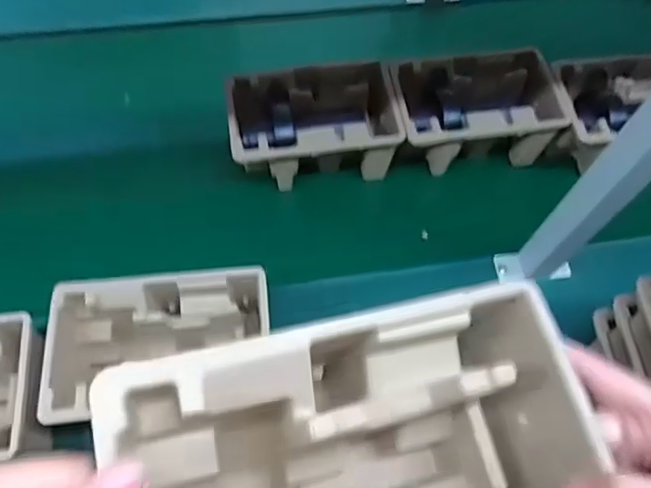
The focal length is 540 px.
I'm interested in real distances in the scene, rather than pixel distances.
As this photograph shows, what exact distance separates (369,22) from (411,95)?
1.115 feet

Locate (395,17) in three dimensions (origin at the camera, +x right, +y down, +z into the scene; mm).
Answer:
(132, -424, 1000)

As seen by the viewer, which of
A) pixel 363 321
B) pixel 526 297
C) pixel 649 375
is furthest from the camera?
pixel 649 375

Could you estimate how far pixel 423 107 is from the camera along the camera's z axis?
29.39 inches

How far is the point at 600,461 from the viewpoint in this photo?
259mm

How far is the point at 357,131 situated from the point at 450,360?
0.456m

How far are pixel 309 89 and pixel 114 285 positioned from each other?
365mm

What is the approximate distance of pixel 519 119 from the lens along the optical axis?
2.326ft

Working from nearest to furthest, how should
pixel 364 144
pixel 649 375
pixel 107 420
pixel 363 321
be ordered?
pixel 107 420 < pixel 363 321 < pixel 649 375 < pixel 364 144

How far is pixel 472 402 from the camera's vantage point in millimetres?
306

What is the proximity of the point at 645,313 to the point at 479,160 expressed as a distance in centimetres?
37.9

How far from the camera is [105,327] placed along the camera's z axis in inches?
23.87

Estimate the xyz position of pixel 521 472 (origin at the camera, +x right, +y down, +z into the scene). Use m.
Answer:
(0.112, 0.131, 0.307)

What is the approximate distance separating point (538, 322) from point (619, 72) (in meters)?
0.619

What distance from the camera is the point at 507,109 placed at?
71.7cm

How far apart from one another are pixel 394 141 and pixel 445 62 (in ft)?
0.496

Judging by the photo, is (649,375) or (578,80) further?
(578,80)

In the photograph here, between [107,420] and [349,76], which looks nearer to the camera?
[107,420]

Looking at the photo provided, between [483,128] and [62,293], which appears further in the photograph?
[483,128]

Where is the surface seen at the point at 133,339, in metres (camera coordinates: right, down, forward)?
(-0.219, 0.108, 0.609)

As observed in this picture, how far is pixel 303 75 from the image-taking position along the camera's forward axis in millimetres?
741

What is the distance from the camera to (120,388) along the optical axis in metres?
0.219

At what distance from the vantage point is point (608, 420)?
278mm
